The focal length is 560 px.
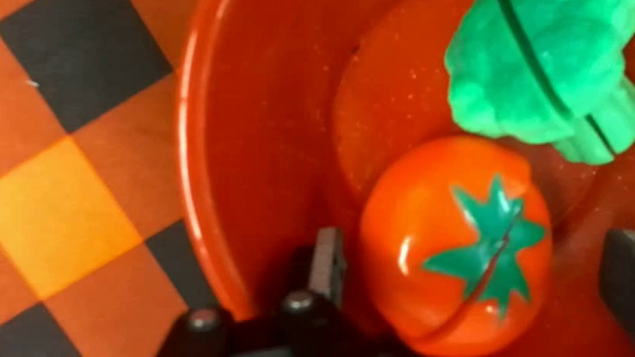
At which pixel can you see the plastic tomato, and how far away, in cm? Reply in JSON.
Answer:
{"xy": [411, 246], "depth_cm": 15.2}

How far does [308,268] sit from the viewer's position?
0.14 metres

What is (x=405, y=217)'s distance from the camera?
15.4cm

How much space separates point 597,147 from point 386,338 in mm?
87

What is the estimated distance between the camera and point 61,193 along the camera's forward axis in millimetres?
204

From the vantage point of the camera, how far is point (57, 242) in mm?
207

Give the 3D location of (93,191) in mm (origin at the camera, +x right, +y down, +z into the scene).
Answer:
(-77, 5, 203)

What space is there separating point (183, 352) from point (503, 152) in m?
0.10

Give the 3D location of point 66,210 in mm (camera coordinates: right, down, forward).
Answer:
(-87, 11, 205)

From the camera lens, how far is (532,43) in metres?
0.13

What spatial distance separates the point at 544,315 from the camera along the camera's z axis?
0.17 m

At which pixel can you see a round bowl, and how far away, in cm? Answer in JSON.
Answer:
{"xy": [190, 114], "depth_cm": 14.4}

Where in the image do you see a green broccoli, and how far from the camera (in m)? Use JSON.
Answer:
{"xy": [542, 44], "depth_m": 0.128}

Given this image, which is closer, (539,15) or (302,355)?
(302,355)

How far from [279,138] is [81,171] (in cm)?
7.7

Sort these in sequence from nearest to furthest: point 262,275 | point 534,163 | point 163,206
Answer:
point 262,275
point 534,163
point 163,206

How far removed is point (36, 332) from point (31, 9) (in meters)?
0.11

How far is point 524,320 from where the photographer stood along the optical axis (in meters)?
0.16

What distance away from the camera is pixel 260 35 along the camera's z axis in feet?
0.51

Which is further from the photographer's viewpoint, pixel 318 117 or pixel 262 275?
pixel 318 117
